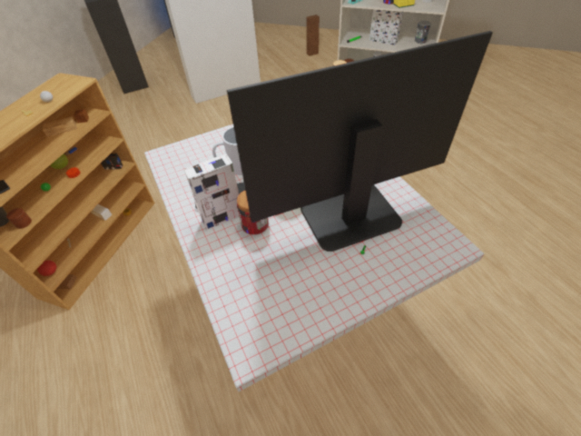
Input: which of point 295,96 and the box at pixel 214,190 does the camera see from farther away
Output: The box at pixel 214,190.
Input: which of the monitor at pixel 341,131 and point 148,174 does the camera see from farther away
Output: Point 148,174.
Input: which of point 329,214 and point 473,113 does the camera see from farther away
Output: Point 473,113.
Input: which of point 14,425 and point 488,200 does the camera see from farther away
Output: Point 488,200.
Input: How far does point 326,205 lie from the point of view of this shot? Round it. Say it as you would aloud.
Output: Ninety-one centimetres.
